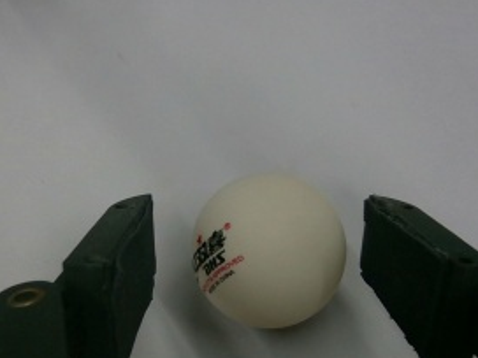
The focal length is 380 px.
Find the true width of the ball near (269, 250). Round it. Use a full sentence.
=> To fit around the ball near (269, 250), the fingers should spread 4 centimeters.
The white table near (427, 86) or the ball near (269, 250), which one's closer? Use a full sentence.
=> Of the ball near (269, 250) and the white table near (427, 86), the one in front from the camera's view is the ball.
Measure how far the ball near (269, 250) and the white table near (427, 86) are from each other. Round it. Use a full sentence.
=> The vector from the ball near (269, 250) to the white table near (427, 86) has a length of 11 centimeters.
